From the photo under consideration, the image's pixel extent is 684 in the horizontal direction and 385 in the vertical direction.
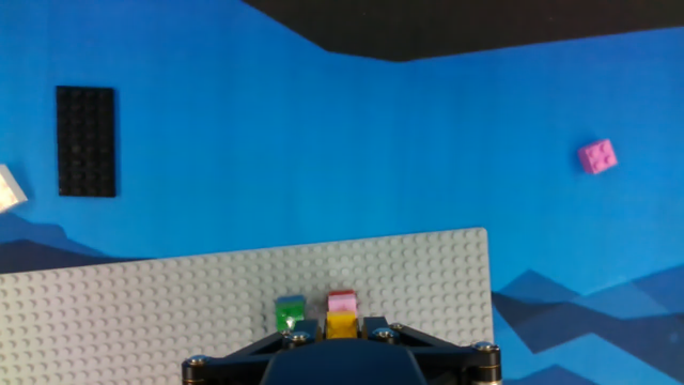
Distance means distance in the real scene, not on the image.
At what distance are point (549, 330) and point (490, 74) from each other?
6.72 inches

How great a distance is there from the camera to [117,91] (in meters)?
0.28

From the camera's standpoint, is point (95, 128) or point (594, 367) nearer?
point (95, 128)

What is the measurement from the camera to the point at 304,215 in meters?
0.30

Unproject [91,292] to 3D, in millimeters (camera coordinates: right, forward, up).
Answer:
(-154, 294, -56)

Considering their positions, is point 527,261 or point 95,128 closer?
point 95,128

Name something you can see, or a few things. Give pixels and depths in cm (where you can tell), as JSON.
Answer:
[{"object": "small yellow block", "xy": [341, 325]}, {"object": "flat black plate", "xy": [87, 141], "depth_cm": 28.3}, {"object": "white block", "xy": [9, 187], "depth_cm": 27.6}, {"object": "green block", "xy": [289, 313]}, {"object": "pink block", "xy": [596, 157], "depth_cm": 29.9}]

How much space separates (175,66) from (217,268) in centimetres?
12.3

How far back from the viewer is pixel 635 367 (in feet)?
1.07

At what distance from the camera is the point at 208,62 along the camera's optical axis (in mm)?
285

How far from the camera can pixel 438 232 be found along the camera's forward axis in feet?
1.00

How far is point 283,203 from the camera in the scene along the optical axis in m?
0.30

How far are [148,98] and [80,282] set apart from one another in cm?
11.7

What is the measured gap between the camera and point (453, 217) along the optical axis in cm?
30.5

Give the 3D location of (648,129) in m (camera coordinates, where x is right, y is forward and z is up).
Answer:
(0.192, 0.308, 0.044)

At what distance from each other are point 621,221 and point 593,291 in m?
0.05

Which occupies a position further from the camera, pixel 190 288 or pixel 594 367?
pixel 594 367

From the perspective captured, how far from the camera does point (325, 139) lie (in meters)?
0.29
